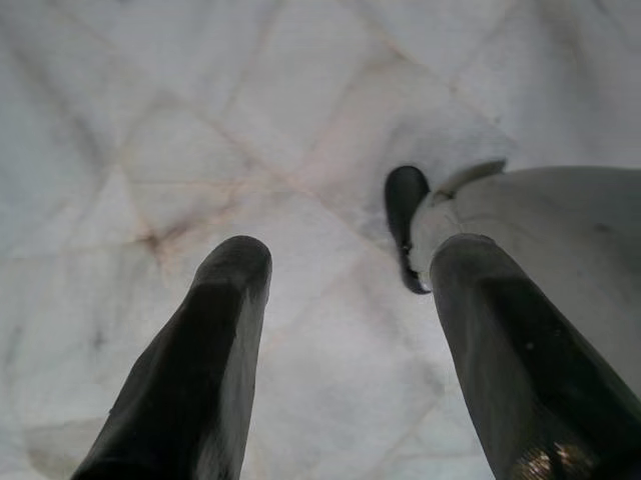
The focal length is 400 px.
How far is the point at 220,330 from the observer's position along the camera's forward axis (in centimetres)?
6.4

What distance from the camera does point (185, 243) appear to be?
0.634 meters

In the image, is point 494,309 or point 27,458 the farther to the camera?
point 27,458

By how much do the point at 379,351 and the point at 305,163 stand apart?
1.014ft

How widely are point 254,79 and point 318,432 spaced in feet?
1.842

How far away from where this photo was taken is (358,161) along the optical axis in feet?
1.937

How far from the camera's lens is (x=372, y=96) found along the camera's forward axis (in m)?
0.576

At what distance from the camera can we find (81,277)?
0.661m

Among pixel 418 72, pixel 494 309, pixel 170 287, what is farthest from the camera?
pixel 170 287

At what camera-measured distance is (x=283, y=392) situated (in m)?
0.649

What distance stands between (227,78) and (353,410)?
547mm

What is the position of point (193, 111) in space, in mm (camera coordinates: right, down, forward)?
(-195, -196, 600)

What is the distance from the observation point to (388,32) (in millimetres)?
561

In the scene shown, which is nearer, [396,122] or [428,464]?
[396,122]

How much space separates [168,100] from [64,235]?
0.931 feet

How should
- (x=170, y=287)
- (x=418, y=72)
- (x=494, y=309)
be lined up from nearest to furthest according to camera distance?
(x=494, y=309) < (x=418, y=72) < (x=170, y=287)

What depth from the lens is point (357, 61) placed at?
570 mm

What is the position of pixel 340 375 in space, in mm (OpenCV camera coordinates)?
(26, 211, 636)

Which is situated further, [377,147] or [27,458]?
[27,458]

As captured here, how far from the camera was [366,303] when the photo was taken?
61.7 centimetres

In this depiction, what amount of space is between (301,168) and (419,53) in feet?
0.757

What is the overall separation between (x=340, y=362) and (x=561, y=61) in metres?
0.539

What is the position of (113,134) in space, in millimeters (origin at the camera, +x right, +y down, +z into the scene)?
(-325, -167, 616)
